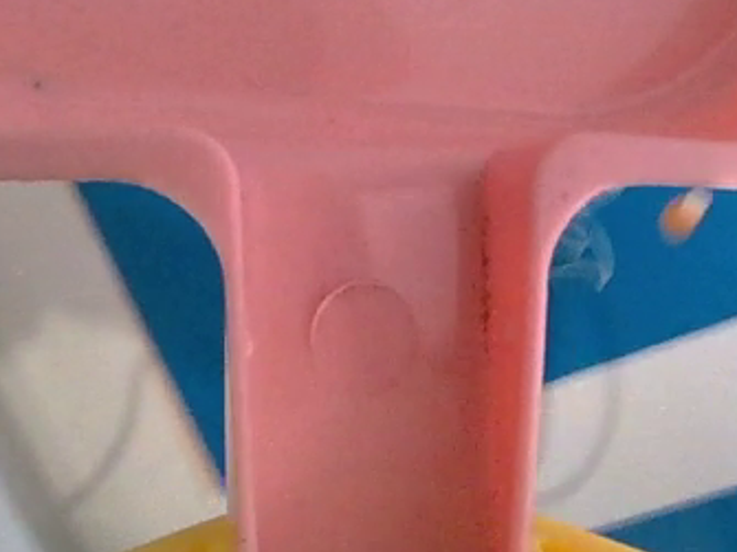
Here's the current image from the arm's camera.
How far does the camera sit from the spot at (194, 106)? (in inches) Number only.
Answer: 4
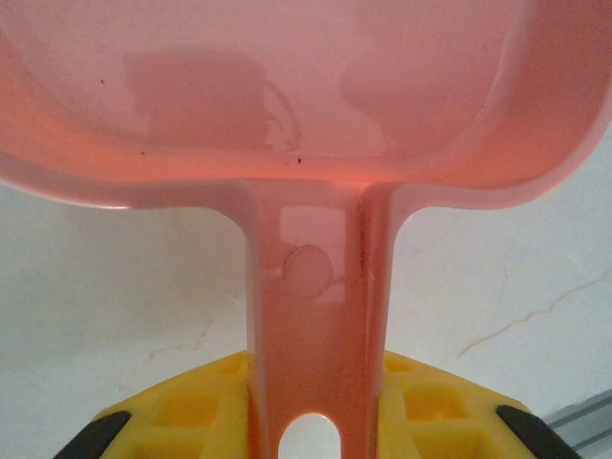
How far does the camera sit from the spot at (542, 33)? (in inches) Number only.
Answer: 4
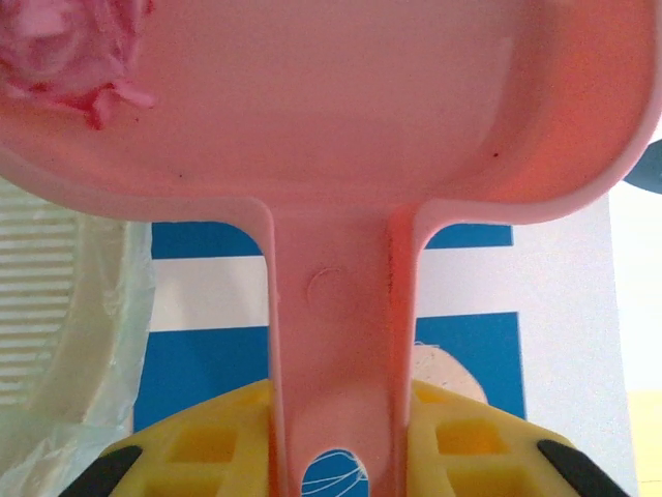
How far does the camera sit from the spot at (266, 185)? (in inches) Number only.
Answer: 4
